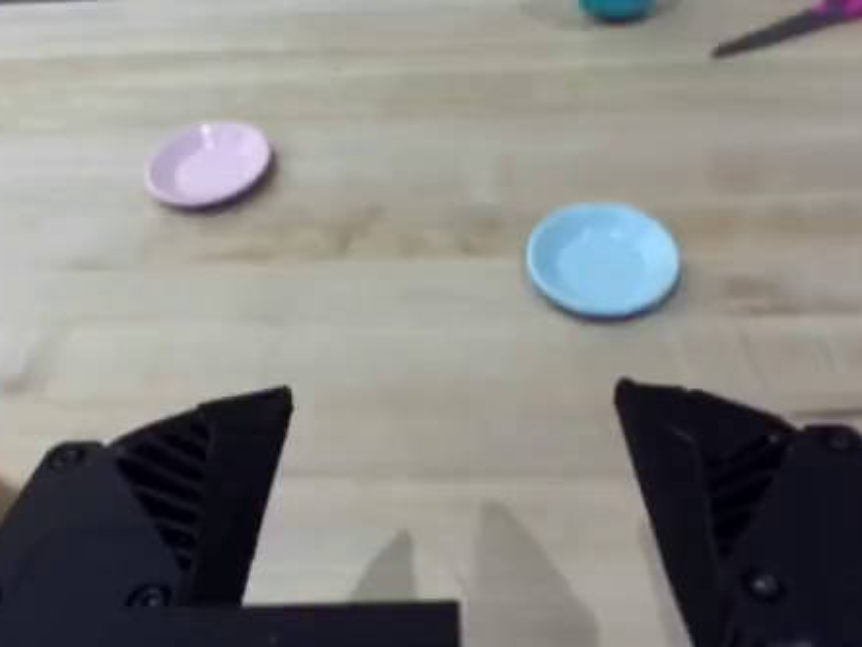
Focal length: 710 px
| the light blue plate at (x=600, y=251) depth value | 387 mm. |
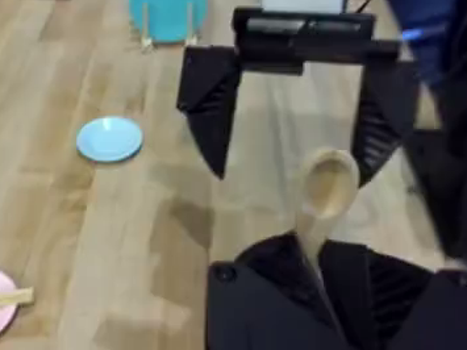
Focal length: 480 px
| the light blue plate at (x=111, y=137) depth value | 599 mm. |
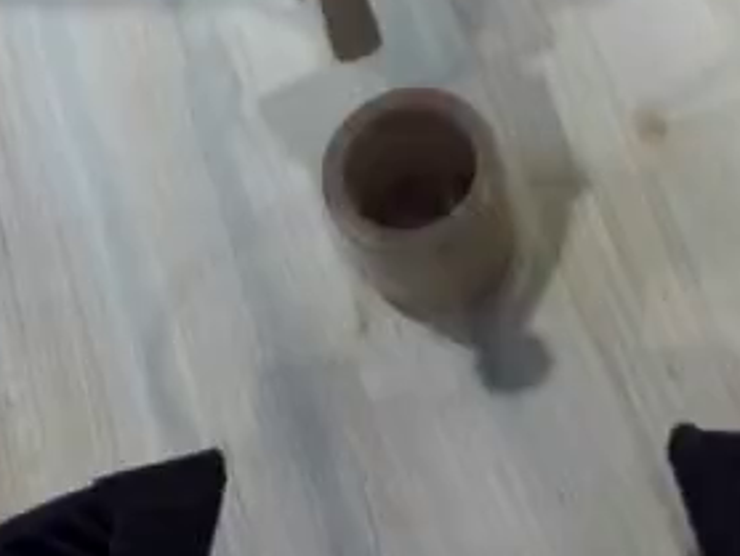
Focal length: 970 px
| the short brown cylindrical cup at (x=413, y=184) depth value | 356 mm. |
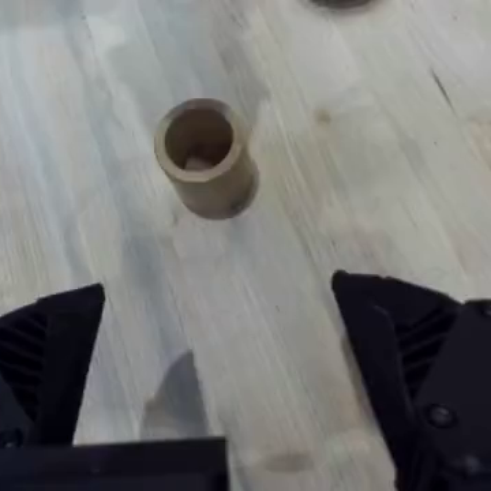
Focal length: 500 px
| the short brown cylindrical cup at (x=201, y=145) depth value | 355 mm. |
